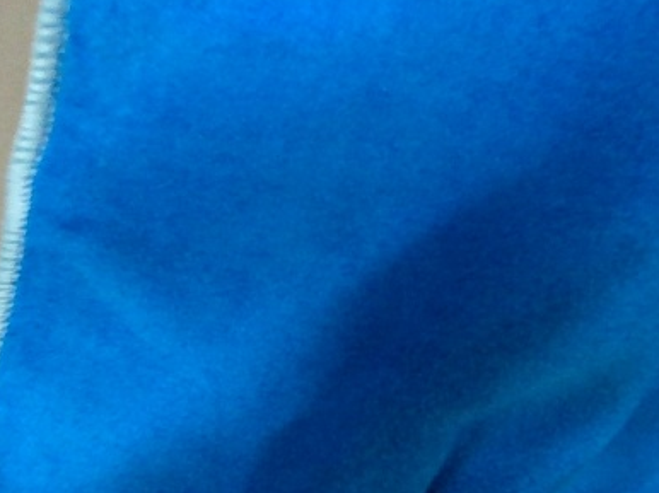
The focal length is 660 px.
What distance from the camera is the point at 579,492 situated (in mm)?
162

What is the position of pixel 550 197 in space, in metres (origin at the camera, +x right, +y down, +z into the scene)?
(0.050, -0.011, 0.147)

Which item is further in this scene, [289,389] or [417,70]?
[289,389]

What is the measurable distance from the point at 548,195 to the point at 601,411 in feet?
0.18

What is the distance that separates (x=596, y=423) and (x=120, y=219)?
0.417ft

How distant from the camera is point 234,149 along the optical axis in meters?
0.16

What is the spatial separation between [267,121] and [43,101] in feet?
0.17

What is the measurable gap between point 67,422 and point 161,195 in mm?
69

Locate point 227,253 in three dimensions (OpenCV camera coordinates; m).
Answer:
(-0.024, 0.002, 0.164)

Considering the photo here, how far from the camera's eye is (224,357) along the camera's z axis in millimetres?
169

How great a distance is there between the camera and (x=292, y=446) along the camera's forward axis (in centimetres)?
16.7

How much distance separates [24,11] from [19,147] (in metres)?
0.03

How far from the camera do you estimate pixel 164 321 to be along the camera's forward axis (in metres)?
0.17

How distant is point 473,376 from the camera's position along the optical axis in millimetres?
158

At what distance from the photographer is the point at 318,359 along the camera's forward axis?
0.17 m

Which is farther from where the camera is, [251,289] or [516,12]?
[251,289]

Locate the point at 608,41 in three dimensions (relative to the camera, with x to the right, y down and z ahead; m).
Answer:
(0.059, -0.043, 0.138)

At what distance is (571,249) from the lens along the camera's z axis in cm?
14.8

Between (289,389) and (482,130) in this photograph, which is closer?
(482,130)

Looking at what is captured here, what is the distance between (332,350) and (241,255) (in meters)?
0.03

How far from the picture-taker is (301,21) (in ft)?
0.49
